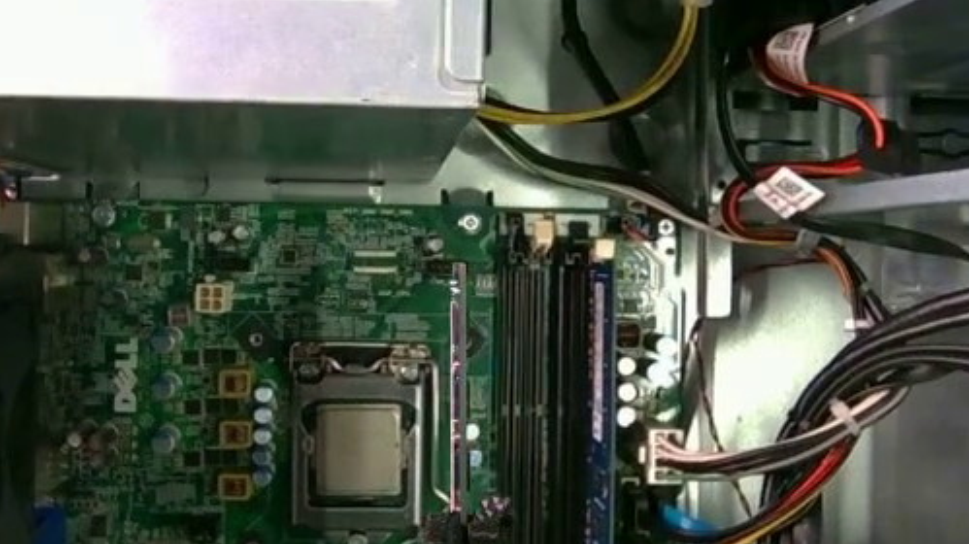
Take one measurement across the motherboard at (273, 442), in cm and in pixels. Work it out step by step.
True size ≈ 19.7 cm
Edge pixels: (51, 440), (614, 447)
Size in pixels = sqrt((614 - 51)^2 + (447 - 440)^2) = 563 px
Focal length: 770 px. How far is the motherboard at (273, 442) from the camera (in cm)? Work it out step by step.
Depth = focal length * true size / size in pixels = 770 * 19.7 / 563 = 26.9 cm
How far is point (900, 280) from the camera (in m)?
0.243
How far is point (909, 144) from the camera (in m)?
0.215
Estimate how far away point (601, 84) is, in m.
0.292
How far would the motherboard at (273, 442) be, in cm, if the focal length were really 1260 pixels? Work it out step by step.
Depth = focal length * true size / size in pixels = 1260 * 19.7 / 563 = 44.1 cm
